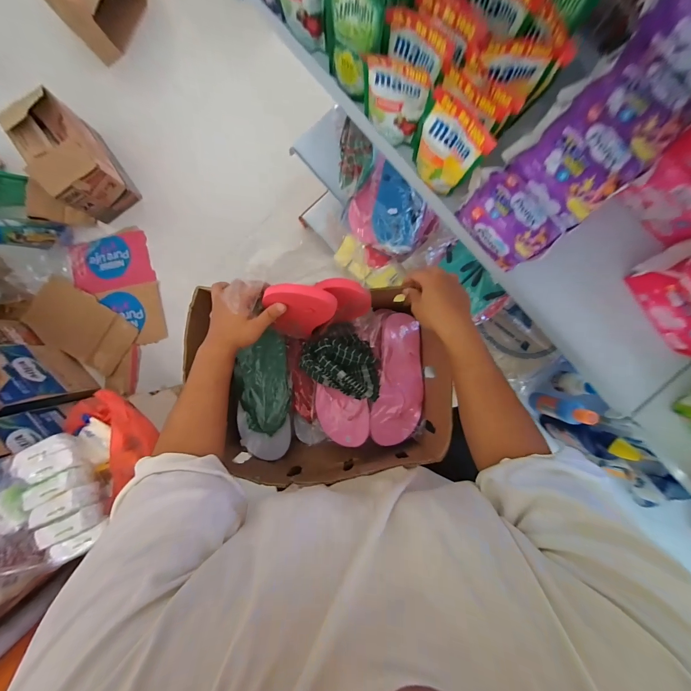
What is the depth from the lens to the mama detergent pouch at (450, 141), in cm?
38.0
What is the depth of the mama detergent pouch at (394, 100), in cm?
38.4
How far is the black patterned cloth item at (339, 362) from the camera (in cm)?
54.4
